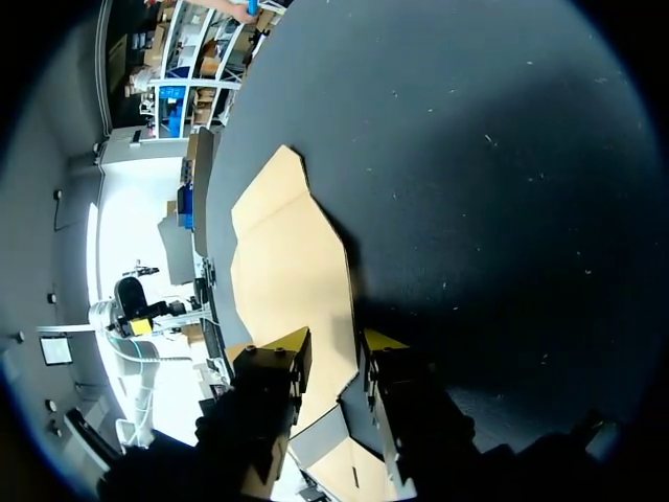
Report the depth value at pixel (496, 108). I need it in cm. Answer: 4.4
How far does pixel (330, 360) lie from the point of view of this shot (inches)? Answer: 5.0
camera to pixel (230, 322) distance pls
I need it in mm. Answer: 446
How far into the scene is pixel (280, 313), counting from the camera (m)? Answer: 0.179
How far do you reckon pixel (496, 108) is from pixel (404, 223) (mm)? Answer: 55
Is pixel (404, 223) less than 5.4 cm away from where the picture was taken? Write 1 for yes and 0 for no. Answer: 0
